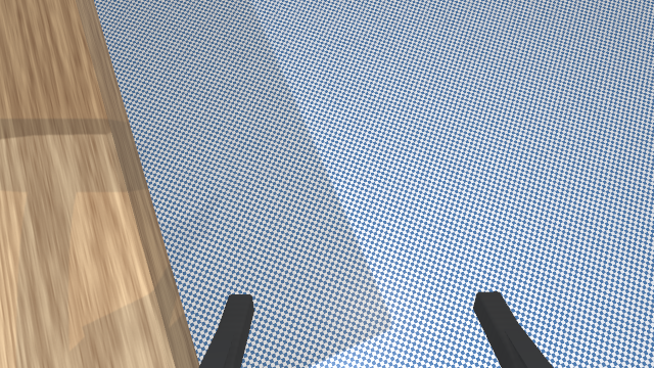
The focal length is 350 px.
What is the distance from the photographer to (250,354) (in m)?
0.851

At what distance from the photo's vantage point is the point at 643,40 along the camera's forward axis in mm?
1091

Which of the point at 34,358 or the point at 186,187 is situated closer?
the point at 34,358

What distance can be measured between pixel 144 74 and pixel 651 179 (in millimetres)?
1503

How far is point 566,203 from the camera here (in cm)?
94.9

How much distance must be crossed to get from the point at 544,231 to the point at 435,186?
0.305 metres

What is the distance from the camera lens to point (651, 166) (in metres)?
0.977

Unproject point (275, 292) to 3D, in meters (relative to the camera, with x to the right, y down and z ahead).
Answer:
(-0.132, 0.279, 0.890)

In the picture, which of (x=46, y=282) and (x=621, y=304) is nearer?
(x=46, y=282)

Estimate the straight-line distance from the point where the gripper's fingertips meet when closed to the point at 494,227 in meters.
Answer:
0.934

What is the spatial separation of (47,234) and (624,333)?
1164 millimetres

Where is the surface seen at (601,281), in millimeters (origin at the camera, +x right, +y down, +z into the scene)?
(705, 251, 893)

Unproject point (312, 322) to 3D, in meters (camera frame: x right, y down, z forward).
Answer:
(-0.037, 0.347, 0.870)

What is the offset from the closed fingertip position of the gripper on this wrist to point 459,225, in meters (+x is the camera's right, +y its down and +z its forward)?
(0.344, 0.074, 0.824)

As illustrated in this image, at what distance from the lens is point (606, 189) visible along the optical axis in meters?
0.959

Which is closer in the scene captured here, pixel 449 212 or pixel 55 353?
pixel 55 353

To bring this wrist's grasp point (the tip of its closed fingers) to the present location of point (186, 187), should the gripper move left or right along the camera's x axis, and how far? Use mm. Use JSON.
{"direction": "left", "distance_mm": 403}

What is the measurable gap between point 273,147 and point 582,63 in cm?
98.1

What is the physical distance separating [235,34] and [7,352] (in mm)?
1111

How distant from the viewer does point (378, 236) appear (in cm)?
92.7

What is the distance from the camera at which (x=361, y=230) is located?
0.932m

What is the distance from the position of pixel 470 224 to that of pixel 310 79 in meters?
0.625

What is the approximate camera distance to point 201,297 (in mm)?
887

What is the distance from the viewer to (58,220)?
6.69 inches
